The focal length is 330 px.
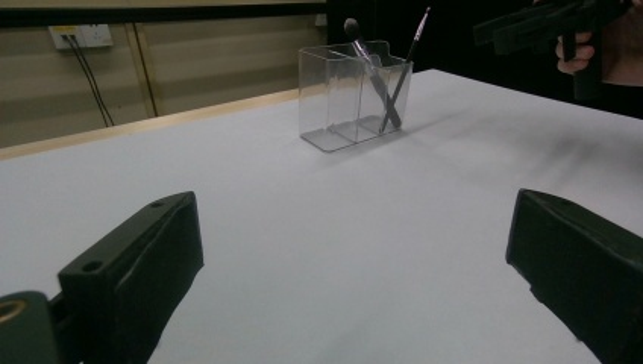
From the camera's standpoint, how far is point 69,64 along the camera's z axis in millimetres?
1133

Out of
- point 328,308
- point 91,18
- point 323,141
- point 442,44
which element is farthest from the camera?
point 442,44

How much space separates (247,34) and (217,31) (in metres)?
0.145

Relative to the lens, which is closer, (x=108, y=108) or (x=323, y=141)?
(x=323, y=141)

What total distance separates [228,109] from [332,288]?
1.300 ft

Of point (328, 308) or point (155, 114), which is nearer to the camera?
point (328, 308)

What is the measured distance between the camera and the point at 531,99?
1.818ft

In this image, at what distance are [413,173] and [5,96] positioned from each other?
1.365 meters

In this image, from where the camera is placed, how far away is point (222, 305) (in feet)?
0.644

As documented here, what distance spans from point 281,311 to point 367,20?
1373 mm

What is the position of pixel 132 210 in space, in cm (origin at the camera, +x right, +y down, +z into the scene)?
(-15.5, 2.3, 26.9)

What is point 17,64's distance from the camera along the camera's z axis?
1051 millimetres

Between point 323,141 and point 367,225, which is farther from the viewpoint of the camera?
point 323,141

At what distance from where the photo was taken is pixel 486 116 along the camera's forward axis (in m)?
0.480

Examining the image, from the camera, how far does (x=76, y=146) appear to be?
0.356 meters

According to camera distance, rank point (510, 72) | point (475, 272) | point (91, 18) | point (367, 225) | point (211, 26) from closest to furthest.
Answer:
point (475, 272), point (367, 225), point (91, 18), point (510, 72), point (211, 26)

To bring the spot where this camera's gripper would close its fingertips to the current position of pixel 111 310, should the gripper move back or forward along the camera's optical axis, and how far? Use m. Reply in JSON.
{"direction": "back", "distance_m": 0.056}

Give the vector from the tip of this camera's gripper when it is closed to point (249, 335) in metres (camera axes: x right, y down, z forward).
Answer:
(-0.050, 0.077, 0.067)

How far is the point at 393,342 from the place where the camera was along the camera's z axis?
0.180 m

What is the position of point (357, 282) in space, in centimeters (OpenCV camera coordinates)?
(2.3, 6.6, 21.5)

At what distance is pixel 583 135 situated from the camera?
0.432m

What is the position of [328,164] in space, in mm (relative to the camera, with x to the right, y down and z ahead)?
(7, -19, 345)

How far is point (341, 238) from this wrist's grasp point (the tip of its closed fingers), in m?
0.141

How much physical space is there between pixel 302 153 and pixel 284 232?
13.0 centimetres

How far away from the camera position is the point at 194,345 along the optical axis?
175 mm

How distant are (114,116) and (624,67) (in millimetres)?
1498

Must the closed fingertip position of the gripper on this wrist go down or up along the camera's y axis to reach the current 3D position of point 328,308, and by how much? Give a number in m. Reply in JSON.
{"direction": "down", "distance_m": 0.069}
